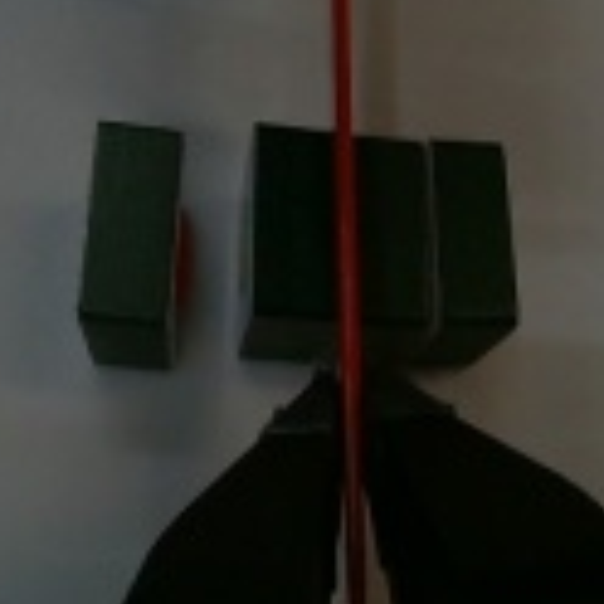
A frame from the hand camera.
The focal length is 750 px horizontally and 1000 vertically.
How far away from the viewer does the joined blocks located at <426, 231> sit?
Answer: 174 millimetres
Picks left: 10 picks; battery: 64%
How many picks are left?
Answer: There are 10 picks left.
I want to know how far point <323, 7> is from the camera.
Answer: 225 millimetres
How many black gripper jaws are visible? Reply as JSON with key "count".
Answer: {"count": 2}
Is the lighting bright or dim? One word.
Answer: Dim
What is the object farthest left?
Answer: A dark green block
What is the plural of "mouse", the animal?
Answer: The plural of "mouse" is "mice".
